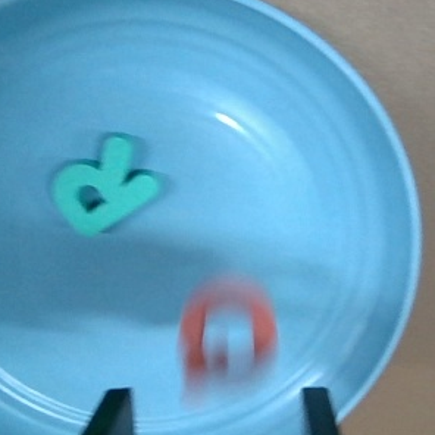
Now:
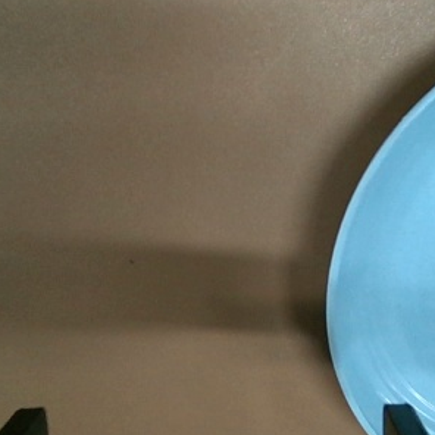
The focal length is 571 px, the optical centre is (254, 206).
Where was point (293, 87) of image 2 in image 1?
out of view
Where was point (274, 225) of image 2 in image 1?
out of view
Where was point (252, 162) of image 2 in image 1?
out of view
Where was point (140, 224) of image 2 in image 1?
out of view
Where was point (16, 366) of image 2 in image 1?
out of view
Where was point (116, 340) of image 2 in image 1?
out of view
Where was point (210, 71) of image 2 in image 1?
out of view
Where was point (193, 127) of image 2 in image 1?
out of view
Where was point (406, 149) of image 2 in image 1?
out of view
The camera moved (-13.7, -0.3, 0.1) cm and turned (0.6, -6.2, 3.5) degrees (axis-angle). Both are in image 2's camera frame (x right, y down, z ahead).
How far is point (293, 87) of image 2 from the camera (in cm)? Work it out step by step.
In image 1: out of view, so can't triangulate
Depth by eye ≈ 19.8 cm
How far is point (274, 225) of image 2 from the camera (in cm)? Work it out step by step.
In image 1: out of view, so can't triangulate
Depth by eye ≈ 21.3 cm
